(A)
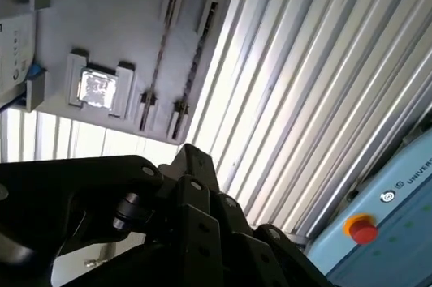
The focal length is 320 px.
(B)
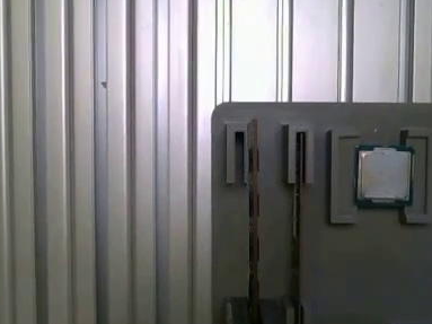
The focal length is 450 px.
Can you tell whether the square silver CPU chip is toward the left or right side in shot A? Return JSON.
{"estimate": "left"}
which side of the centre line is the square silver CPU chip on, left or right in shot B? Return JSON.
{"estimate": "right"}
